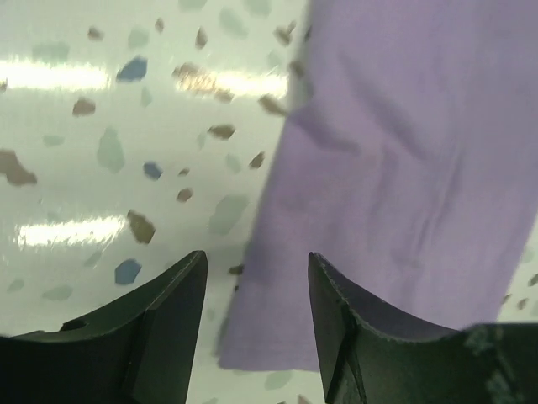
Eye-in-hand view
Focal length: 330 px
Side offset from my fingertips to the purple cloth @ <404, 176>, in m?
0.094 m right
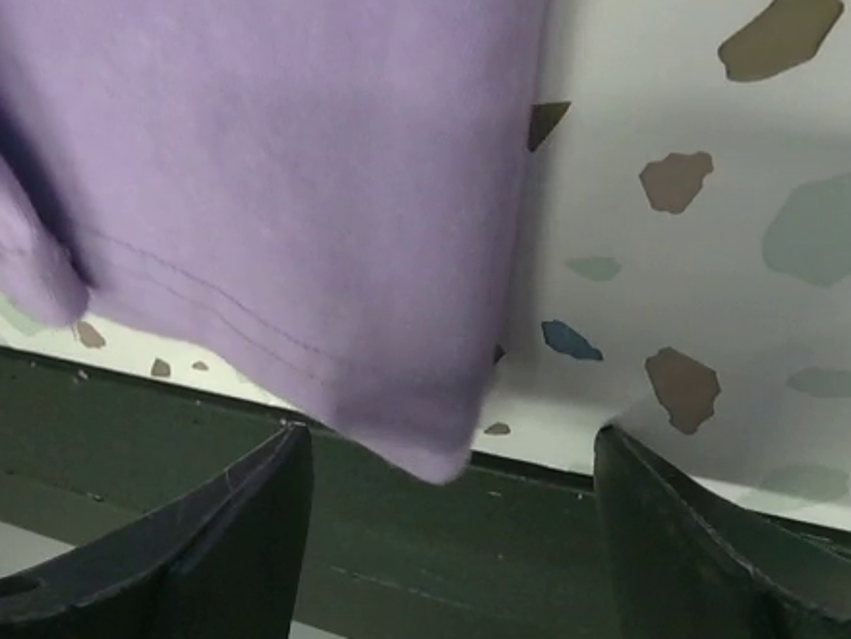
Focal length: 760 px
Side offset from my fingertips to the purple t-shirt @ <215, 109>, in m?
0.036 m left
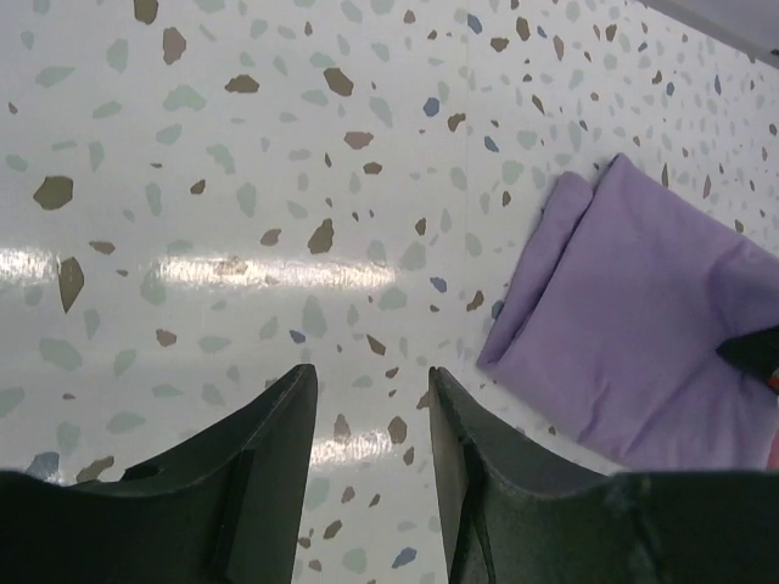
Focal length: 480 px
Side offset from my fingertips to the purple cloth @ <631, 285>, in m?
0.203 m right
